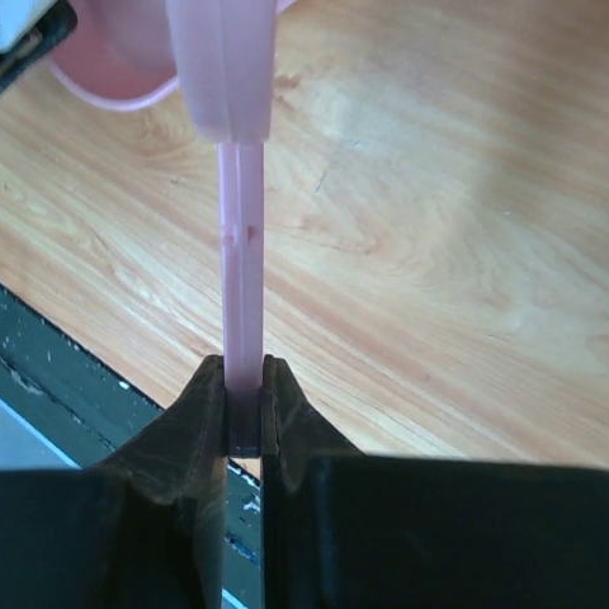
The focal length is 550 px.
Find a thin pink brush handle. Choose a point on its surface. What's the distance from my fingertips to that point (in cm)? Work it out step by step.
Where the fingertips would meet: pixel (221, 367), depth ≈ 14.9 cm
Thin pink brush handle: pixel (239, 155), depth ≈ 10.4 cm
Ahead = object depth − fingertip depth = 10.4 − 14.9 = -4.5 cm
Right of the fingertips ≈ 0.5 cm
Down from the fingertips ≈ -4.6 cm
Distance = √(ahead² + right² + down²) = √((-4.5)² + 0.5² + (-4.6)²) = 6.5 cm
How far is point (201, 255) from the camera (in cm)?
25.9
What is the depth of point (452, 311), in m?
0.20
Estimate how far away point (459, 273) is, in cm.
19.3
